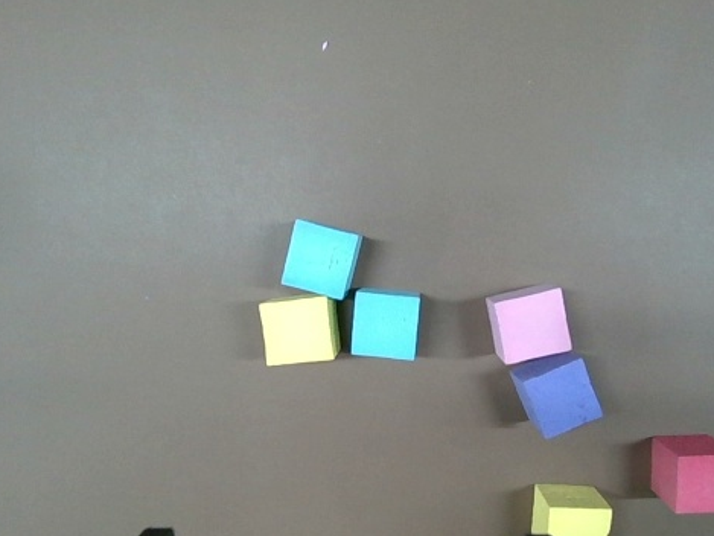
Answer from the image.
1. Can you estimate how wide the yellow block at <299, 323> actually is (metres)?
Somewhere near 0.068 metres.
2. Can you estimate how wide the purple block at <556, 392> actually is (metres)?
Somewhere near 0.065 metres.
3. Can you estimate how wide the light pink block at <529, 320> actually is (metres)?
Somewhere near 0.068 metres.
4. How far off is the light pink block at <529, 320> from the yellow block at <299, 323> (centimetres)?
Just about 21.3 centimetres.
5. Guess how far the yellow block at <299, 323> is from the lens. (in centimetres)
Depth: 54.9 centimetres.
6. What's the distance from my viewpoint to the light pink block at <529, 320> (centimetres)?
54.5 centimetres.
